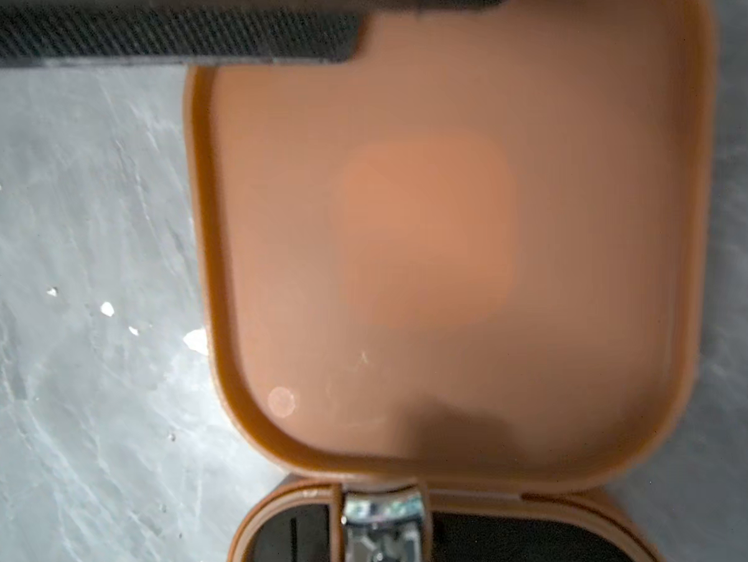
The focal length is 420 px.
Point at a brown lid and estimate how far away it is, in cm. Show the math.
Pixel: (453, 194)
Endpoints: (198, 228), (705, 228)
Size in pixels = 705 - 198 = 507 px
Physical size ≈ 12.2 cm
Distance from the camera = focal length · physical size / size in pixels = 420 · 12.2 / 507 = 10.1 cm
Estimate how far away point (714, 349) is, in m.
0.099
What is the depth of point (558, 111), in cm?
9.4
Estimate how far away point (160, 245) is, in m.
0.128
